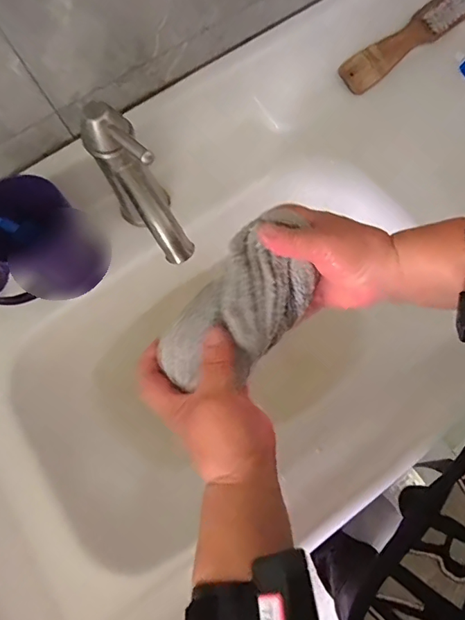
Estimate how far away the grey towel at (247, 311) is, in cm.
37.8
